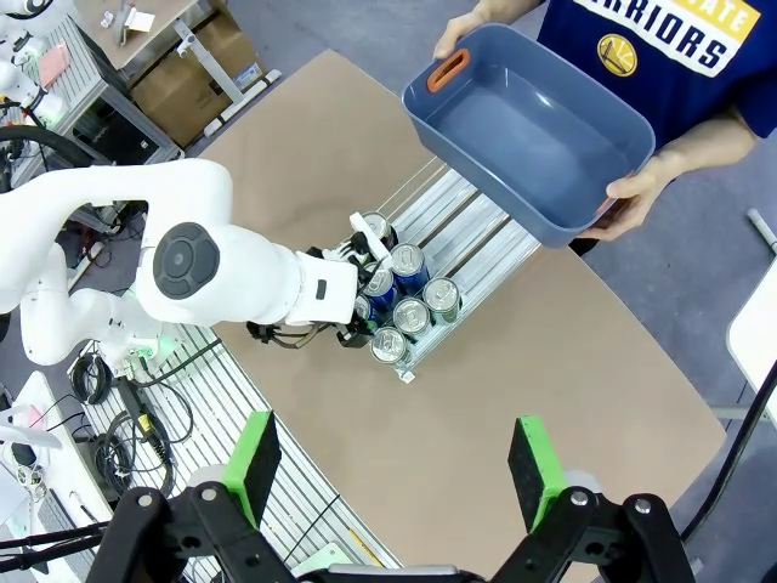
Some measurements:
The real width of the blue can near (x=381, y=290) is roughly 4.6 cm.
